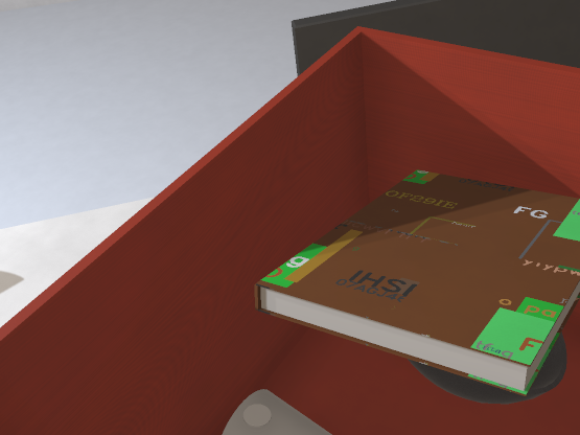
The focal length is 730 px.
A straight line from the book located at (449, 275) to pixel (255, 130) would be 0.152 m long.
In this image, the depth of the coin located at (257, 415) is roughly 0.461 m.
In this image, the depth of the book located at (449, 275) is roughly 0.378 m.
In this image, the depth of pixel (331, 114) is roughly 0.525 m.
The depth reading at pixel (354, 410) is 0.536 m.
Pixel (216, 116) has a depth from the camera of 2.575 m.
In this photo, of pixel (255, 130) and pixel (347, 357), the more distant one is pixel (347, 357).
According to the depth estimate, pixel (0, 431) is 0.346 m from the camera.
